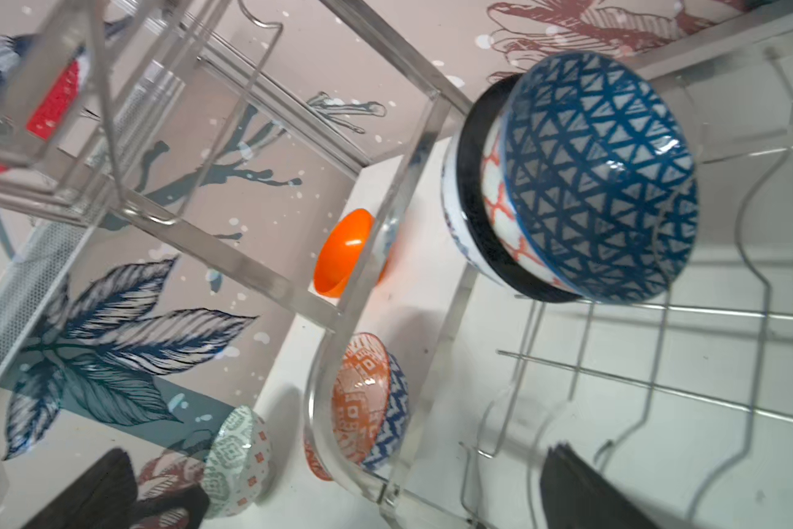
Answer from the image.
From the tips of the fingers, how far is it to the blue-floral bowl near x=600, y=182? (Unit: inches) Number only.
8.9

